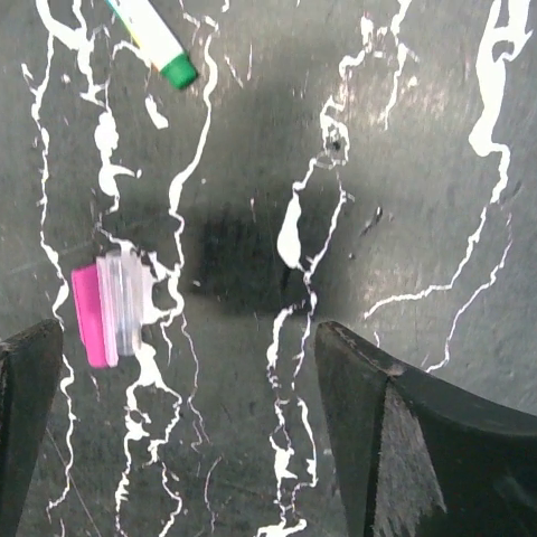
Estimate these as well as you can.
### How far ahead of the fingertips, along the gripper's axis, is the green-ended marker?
7.4 centimeters

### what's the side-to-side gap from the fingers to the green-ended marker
1.0 centimeters to the left

